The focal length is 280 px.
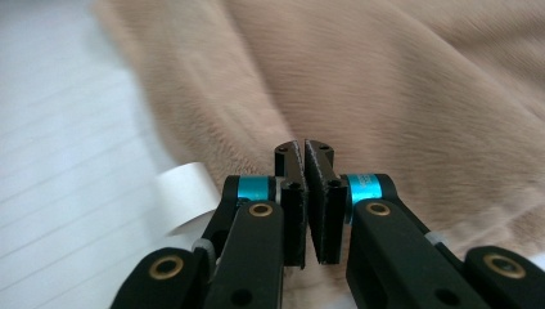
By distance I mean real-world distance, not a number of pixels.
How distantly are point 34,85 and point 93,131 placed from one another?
0.086m

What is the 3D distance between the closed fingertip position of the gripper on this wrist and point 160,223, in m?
0.092

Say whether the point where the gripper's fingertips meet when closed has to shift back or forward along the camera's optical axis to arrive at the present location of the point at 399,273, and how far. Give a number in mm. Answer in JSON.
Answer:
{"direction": "back", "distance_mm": 62}

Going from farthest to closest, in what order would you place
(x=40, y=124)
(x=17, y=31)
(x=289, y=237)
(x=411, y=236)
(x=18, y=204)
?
(x=17, y=31), (x=40, y=124), (x=18, y=204), (x=289, y=237), (x=411, y=236)

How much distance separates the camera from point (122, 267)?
14.9 centimetres

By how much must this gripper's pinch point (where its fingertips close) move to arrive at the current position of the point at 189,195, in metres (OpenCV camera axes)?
(-0.052, 0.015, 0.033)

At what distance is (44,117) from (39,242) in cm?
9.9

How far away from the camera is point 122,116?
20.0 cm

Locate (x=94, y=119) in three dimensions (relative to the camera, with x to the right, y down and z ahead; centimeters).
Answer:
(-12.9, -2.6, 20.2)

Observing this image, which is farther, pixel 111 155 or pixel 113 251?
pixel 111 155

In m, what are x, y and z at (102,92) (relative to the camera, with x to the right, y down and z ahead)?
(-0.131, -0.048, 0.215)

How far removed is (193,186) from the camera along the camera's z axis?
148 millimetres

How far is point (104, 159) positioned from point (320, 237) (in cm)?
16.1

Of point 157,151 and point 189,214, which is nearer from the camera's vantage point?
point 189,214

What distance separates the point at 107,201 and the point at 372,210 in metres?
0.160

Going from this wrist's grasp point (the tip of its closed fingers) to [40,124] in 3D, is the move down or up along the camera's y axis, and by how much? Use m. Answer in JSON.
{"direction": "up", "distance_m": 0.029}

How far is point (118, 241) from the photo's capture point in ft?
0.511

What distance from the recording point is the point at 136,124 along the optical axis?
195 millimetres

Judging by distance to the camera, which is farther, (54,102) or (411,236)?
(54,102)

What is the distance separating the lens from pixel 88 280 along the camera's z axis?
5.82 inches

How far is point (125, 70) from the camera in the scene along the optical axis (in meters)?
0.224

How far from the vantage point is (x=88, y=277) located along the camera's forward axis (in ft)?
0.486

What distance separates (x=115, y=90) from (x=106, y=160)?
0.203 ft

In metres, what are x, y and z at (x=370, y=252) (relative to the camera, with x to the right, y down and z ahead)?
(0.022, 0.022, 0.061)

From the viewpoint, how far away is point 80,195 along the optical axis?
0.173 m

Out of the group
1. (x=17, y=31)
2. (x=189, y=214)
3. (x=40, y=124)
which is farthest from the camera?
(x=17, y=31)

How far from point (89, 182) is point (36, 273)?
0.181 feet
